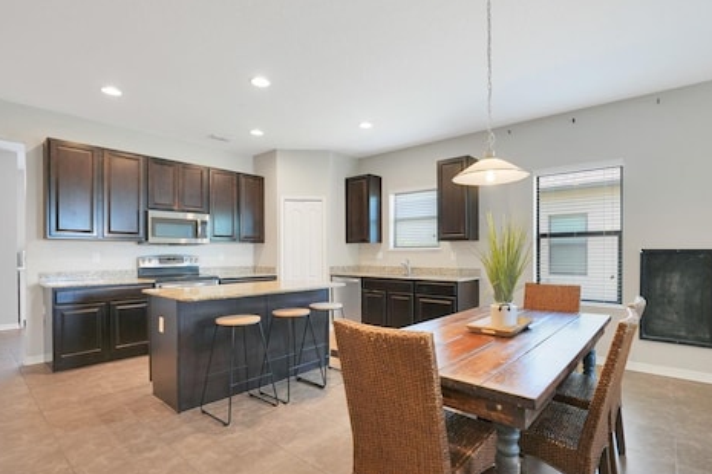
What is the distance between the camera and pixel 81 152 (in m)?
4.51

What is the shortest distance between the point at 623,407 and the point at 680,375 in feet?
3.81

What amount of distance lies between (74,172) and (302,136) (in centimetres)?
260

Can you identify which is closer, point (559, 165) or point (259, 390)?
point (259, 390)

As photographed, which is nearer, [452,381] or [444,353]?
[452,381]

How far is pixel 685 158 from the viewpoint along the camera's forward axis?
11.3 feet

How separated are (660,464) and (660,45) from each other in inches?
116

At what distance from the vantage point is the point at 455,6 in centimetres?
247

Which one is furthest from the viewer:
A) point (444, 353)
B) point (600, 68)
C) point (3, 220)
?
point (3, 220)

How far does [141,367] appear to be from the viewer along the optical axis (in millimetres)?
4092

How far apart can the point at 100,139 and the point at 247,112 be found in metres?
1.92

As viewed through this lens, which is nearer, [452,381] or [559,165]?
[452,381]

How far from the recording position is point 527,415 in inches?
47.6

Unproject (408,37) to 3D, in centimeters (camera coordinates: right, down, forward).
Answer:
(40, -145, 285)

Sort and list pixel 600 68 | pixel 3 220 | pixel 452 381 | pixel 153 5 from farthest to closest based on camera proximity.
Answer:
pixel 3 220 → pixel 600 68 → pixel 153 5 → pixel 452 381

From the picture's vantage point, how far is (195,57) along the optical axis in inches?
128

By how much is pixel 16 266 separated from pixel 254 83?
5.48m

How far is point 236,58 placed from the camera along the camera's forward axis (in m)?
3.26

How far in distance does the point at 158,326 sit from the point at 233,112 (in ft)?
8.06

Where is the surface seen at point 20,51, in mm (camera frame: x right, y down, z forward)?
(-2576, -1425, 3236)

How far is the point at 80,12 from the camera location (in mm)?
2706

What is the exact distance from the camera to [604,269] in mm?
3940

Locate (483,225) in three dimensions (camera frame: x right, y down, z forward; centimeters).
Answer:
(168, -14, 483)
